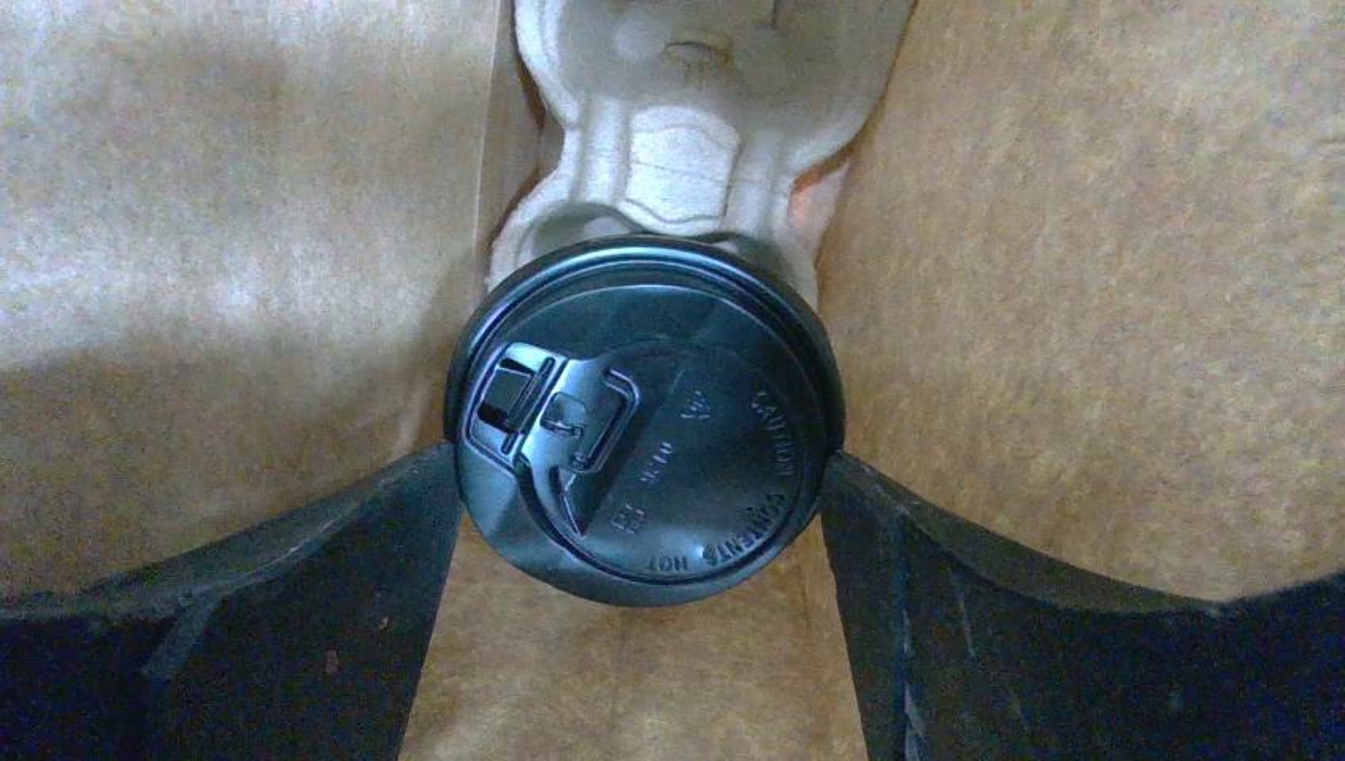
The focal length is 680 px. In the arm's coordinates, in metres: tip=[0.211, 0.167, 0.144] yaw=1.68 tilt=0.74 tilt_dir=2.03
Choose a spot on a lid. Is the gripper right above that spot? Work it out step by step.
Lid: at (646, 413)
Spot straight below the gripper: (638, 458)
Offset right in the image ~ 0.001 m
Offset up in the image ~ 0.015 m
Image right, in the arm's axes = (cos(yaw), sin(yaw)) = (cos(1.68), sin(1.68)) = (-0.109, 0.994)
Image up, in the arm's axes = (-sin(yaw), cos(yaw)) = (-0.994, -0.109)
Move = offset right * image right + offset up * image up = 0.001 * (-0.109, 0.994) + 0.015 * (-0.994, -0.109) = (-0.015, -0.001) m
New position = tip + move = (0.211, 0.167) + (-0.015, -0.001) = (0.196, 0.166) m
Length of the move = sqrt((-0.015)**2 + (-0.001)**2) = 0.015 m
Lined up (within 0.02 m)? 0.015 < 0.02, so yes
